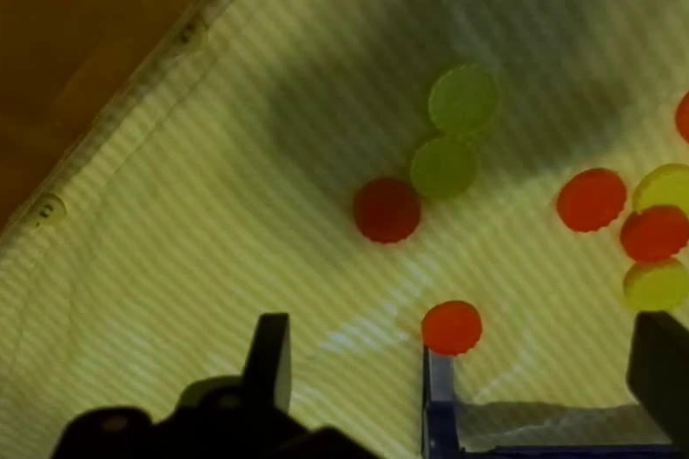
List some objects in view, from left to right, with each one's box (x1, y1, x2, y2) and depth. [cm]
1. red plastic disc: [353, 177, 421, 243]; 30.0 cm
2. yellow plastic disc: [410, 136, 478, 199]; 28.8 cm
3. red plastic disc: [421, 301, 482, 356]; 33.7 cm
4. yellow plastic disc: [428, 63, 499, 135]; 27.4 cm
5. red plastic disc: [556, 168, 626, 232]; 29.6 cm

